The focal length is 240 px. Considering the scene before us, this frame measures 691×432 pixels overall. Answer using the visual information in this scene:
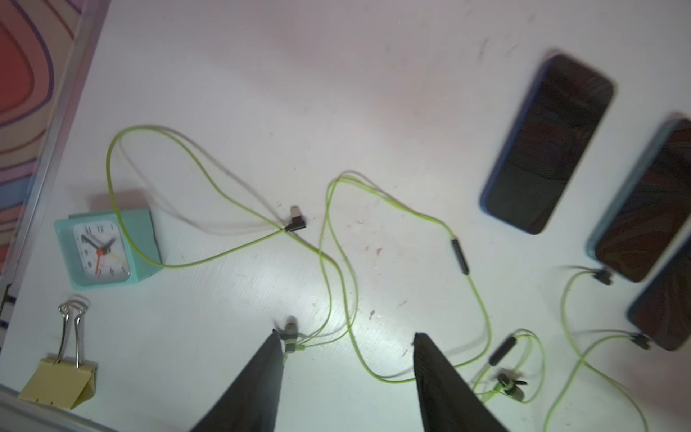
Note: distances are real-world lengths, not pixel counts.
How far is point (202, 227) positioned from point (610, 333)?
445 millimetres

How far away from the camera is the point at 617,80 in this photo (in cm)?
22.9

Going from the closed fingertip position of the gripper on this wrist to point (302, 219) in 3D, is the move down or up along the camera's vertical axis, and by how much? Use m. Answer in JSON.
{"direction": "up", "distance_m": 0.044}

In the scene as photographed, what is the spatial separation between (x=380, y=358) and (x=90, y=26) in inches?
15.77

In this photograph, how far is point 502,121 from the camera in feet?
0.758

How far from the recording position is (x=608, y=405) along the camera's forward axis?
27.7 cm

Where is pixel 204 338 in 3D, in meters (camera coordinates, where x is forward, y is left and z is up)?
(0.250, 0.148, -0.123)

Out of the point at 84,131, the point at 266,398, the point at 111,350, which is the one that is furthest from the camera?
the point at 111,350

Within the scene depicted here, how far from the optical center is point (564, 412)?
276 millimetres

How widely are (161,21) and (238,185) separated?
14.5 cm

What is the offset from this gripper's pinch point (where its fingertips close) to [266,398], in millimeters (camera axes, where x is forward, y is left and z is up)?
(-18, 26, -5)

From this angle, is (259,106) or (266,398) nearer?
(266,398)

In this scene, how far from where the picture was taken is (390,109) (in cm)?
22.6

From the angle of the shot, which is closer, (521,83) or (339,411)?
(521,83)

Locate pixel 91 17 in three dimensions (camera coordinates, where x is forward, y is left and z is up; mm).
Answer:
(211, 224, 160)

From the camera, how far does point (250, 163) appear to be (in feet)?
0.749

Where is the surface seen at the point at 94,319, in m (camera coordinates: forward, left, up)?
(0.243, 0.254, -0.101)

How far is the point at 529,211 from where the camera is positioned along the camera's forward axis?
0.779 feet

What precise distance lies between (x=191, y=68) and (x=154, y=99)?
0.142ft

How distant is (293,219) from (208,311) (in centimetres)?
12.7

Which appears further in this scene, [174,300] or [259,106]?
[174,300]

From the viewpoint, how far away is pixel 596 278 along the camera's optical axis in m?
0.253

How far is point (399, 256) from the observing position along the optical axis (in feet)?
0.805

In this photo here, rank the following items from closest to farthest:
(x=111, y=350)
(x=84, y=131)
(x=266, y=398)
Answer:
(x=266, y=398) < (x=84, y=131) < (x=111, y=350)

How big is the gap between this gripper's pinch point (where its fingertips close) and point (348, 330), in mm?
165

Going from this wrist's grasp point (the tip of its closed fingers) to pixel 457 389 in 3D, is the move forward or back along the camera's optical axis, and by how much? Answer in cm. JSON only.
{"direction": "back", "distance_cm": 2.9}

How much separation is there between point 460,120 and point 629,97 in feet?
0.544
